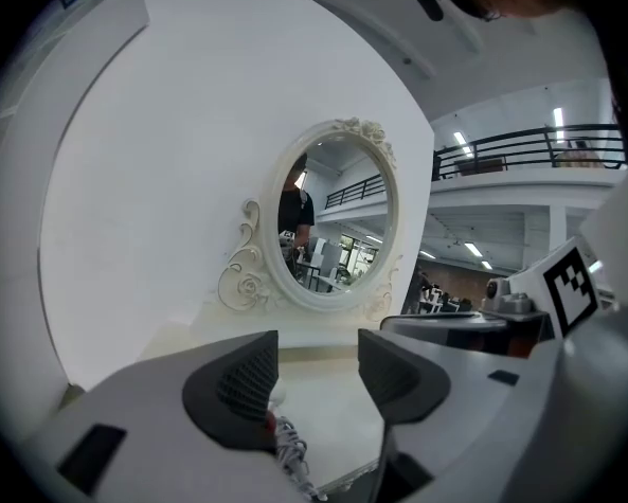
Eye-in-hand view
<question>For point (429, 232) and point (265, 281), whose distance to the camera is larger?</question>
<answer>point (429, 232)</answer>
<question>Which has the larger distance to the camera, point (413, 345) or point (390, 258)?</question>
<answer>point (390, 258)</answer>
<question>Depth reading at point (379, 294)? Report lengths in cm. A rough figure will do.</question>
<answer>around 61 cm</answer>
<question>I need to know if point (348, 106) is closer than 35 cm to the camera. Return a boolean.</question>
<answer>false</answer>
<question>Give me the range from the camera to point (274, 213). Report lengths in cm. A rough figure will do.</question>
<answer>around 42 cm</answer>
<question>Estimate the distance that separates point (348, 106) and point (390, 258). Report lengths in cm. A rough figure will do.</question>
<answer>around 60 cm</answer>
